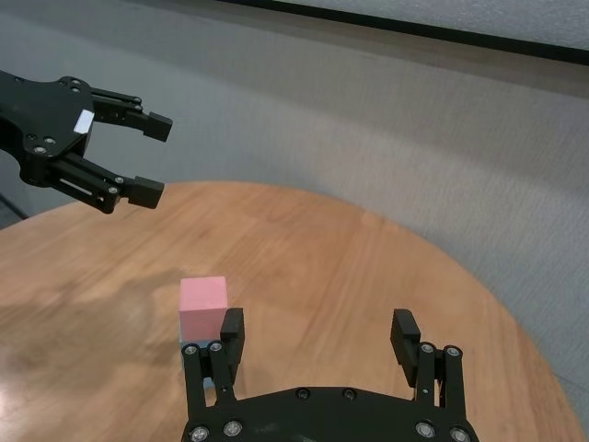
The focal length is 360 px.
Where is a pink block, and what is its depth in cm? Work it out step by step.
Location: (203, 295)
Opposite edges: (203, 277), (203, 339)
Apparent size = 339 - 277 = 62 px
Physical size ≈ 4.1 cm
Distance = focal length × physical size / apparent size = 360 × 4.1 / 62 = 23.8 cm
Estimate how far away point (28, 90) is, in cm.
22.1
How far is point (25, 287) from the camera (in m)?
0.343
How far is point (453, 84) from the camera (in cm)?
40.9
